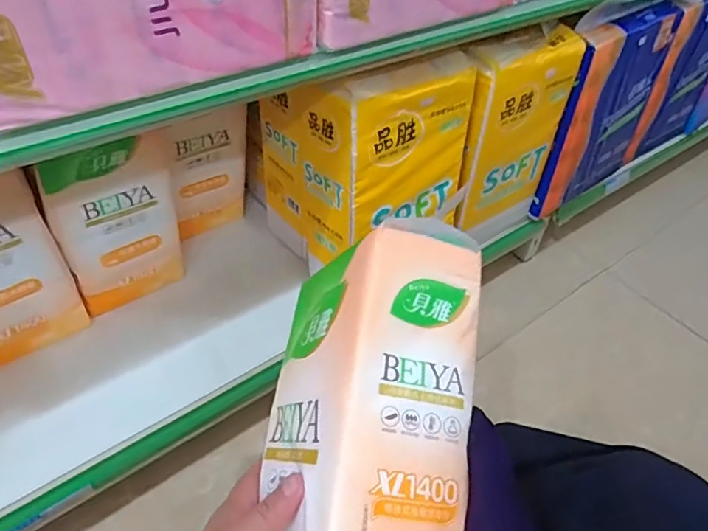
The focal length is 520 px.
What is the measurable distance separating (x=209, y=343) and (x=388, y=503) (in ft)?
1.947

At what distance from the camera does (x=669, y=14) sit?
3.309ft

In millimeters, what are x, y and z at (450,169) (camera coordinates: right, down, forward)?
(150, -148, 809)

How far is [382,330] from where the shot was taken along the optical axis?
1.066 ft

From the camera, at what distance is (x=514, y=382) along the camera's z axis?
2.895 feet

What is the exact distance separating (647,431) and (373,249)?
31.86 inches

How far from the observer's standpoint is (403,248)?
350 millimetres

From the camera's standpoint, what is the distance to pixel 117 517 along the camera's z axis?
2.471 feet

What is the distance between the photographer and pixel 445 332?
1.114ft

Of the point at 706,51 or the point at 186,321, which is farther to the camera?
the point at 706,51

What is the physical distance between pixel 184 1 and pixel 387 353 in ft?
1.086

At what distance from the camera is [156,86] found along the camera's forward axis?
45.1 centimetres

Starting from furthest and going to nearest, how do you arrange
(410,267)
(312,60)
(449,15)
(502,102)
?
(502,102) > (449,15) > (312,60) > (410,267)

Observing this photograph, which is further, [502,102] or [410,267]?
[502,102]

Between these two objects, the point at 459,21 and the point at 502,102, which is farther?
the point at 502,102

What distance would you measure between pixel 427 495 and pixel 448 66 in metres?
0.580

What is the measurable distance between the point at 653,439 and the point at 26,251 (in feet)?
3.331

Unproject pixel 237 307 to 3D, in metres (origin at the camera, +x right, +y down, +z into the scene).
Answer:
(-0.187, 0.067, 0.846)

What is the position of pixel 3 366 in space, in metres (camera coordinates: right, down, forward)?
(-0.485, 0.139, 0.725)

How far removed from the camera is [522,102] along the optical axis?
811 millimetres

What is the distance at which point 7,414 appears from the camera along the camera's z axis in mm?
698

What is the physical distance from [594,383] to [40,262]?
2.919ft

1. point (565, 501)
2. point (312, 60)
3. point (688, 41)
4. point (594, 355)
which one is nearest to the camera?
point (565, 501)
